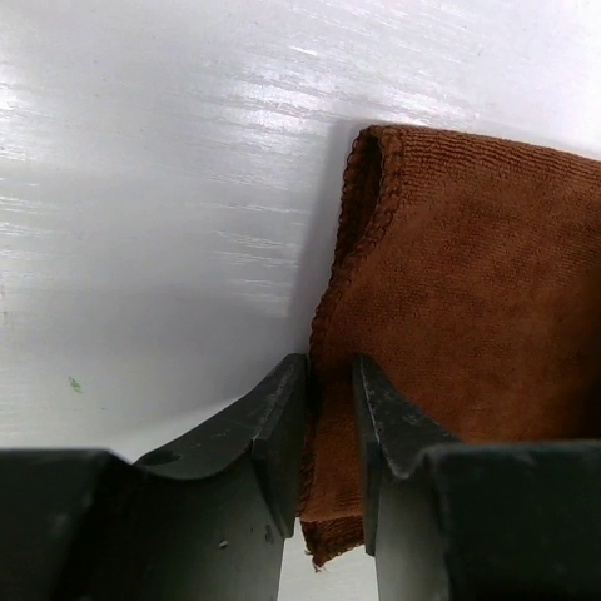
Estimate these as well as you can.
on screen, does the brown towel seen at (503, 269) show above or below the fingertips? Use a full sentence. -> The brown towel seen at (503, 269) appears above the fingertips in the picture.
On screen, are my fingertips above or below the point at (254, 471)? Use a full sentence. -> In the picture, the fingertips are above the point at (254, 471).
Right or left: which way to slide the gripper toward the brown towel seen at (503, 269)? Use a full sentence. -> Relative to the end effector, the brown towel seen at (503, 269) falls on the right.
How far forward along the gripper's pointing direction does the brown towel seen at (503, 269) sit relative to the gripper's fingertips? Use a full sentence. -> In the pointing direction, the distance still to close between the jaws and the brown towel seen at (503, 269) is 2.6 cm.
